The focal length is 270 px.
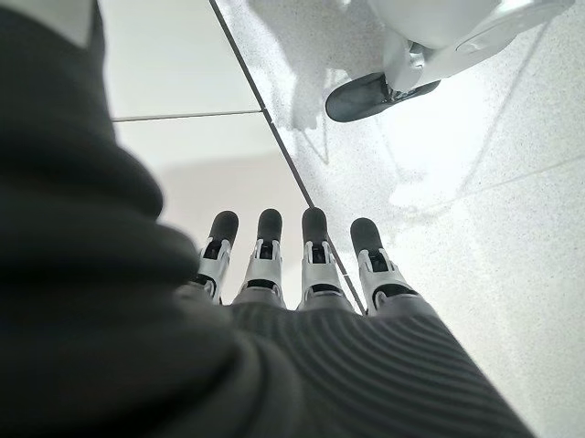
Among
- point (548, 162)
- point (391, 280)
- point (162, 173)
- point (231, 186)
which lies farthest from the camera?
point (548, 162)

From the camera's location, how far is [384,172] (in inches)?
18.78

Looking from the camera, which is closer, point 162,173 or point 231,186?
point 162,173

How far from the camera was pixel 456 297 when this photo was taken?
502mm

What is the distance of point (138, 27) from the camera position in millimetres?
249

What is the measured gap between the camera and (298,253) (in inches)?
14.85

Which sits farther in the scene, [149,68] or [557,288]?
[557,288]

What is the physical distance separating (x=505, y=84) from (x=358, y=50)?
219mm

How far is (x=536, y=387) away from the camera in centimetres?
50.1

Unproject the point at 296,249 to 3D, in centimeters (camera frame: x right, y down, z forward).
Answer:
(3.8, 3.9, 37.8)

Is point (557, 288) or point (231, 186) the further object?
point (557, 288)

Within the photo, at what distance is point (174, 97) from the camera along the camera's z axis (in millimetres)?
261

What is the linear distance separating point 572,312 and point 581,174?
0.238 metres

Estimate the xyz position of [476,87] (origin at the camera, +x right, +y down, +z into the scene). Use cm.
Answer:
(30.8, -20.1, 40.2)

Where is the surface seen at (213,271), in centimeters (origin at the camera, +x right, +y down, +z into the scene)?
(-2.0, 1.7, 9.4)

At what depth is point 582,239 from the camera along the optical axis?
0.412 meters

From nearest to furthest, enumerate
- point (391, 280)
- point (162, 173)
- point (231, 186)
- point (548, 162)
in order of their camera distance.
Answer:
point (391, 280) < point (162, 173) < point (231, 186) < point (548, 162)

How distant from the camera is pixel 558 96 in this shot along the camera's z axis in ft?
1.222

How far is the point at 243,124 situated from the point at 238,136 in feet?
0.113

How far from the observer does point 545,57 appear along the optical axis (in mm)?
363

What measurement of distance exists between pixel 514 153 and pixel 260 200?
40.1 centimetres

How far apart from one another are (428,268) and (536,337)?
22.1cm

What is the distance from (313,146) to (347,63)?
140mm
